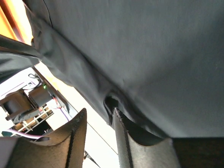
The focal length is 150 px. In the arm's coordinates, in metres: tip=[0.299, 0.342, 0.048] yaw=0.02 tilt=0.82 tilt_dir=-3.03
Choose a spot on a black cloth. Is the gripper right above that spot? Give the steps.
Black cloth: pixel (153, 57)
Going straight down, the gripper lands at: (117, 97)
Error right in the picture: about 0.020 m
Error up in the picture: about 0.065 m
Picture right, in the arm's axes = (cos(yaw), sin(yaw)) = (cos(0.02), sin(0.02)) = (1.000, 0.020)
Picture up, in the arm's axes = (-sin(yaw), cos(yaw)) = (-0.020, 1.000)
Move = error right * picture right + error up * picture up = 0.020 * (1.000, 0.020) + 0.065 * (-0.020, 1.000) = (0.019, 0.065) m
New position = tip + move = (0.299, 0.342) + (0.019, 0.065) = (0.318, 0.407) m
Length of the move = sqrt(0.019^2 + 0.065^2) = 0.068 m
Lined up (within 0.02 m)? 0.068 >= 0.02, so no
